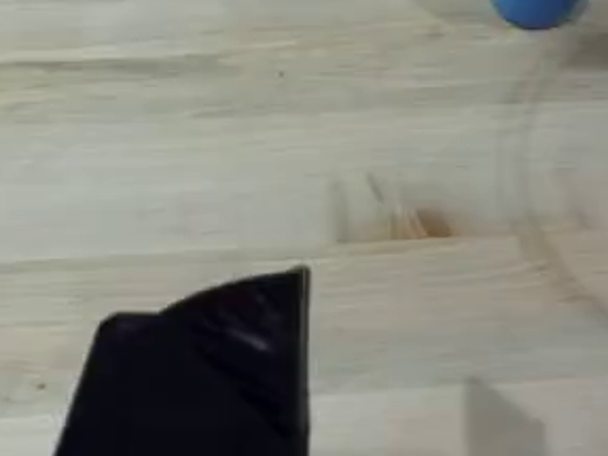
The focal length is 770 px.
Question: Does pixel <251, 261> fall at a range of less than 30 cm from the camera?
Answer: No

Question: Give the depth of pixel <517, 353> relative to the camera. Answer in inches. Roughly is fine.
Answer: It's roughly 18 in from the lens.

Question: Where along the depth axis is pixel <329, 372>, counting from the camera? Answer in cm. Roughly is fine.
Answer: The depth is 46 cm.

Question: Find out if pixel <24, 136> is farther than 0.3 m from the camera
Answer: Yes

